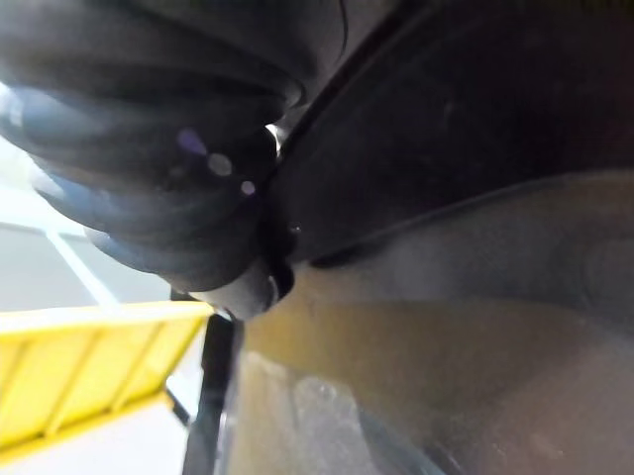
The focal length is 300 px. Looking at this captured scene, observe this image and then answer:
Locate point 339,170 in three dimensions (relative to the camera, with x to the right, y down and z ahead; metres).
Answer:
(0.008, -0.022, 0.084)

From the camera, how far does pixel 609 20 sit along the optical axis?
0.055 metres

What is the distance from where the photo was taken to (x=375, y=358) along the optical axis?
91 mm

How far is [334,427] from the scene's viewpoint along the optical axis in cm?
10.7

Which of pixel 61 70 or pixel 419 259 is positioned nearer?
pixel 61 70

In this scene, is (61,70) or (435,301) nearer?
(61,70)

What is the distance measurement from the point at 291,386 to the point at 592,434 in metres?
0.109

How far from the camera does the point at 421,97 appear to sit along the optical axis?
0.067 m

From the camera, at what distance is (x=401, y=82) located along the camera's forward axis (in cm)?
6.8

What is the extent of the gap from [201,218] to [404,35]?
0.061 m

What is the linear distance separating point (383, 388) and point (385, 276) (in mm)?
33

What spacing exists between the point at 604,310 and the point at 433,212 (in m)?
0.037

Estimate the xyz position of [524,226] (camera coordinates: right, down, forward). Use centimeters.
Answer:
(4.4, -0.5, 6.2)

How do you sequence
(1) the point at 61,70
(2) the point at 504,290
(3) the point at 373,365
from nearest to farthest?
(1) the point at 61,70 → (2) the point at 504,290 → (3) the point at 373,365

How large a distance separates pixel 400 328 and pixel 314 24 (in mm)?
74

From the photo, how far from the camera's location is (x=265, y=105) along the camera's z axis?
6.1 cm

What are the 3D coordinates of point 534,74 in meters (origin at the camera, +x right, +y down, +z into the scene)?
(0.046, -0.036, 0.061)

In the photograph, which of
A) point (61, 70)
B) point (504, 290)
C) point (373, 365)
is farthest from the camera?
point (373, 365)

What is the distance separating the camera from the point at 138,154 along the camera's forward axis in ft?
0.171

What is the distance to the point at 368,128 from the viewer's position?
76mm

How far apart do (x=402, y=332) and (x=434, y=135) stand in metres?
0.051

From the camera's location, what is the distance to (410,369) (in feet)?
0.262

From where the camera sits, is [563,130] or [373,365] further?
[373,365]
